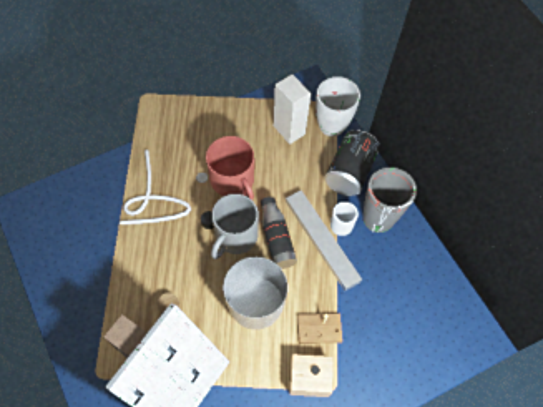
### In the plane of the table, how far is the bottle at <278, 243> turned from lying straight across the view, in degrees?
76°

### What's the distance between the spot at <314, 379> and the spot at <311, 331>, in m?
0.102 m

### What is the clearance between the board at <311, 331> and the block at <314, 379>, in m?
0.032 m

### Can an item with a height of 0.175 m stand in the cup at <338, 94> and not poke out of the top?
nope

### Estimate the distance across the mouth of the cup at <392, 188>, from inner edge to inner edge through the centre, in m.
0.073 m

